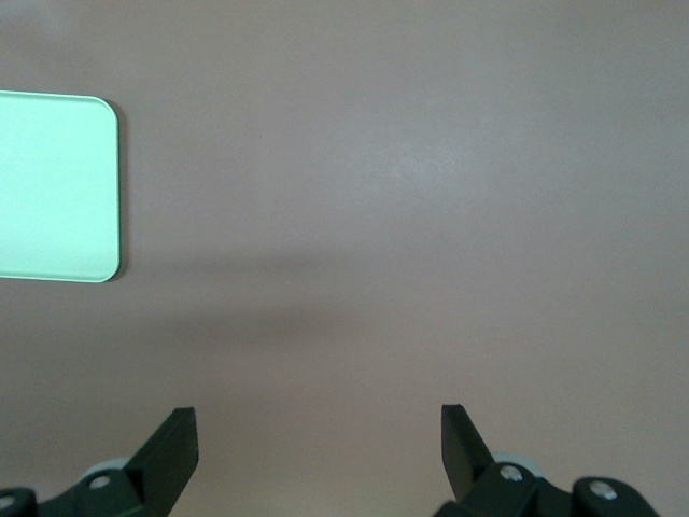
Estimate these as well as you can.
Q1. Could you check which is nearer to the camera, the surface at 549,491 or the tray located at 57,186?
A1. The nearer one is the surface at 549,491.

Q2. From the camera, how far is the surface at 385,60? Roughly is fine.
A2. 23 in from the camera.

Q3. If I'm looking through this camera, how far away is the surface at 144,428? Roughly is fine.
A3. Roughly 26 in from the viewpoint.

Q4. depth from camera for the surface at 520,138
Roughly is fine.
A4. Looks like 23 in.

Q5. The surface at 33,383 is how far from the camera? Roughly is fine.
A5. Somewhere near 26 in.

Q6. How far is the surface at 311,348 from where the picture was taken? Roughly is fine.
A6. Roughly 25 in.

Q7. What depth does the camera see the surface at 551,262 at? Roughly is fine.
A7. About 24 in from the camera.

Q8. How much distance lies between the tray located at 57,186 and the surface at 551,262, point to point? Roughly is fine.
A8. roughly 29 in

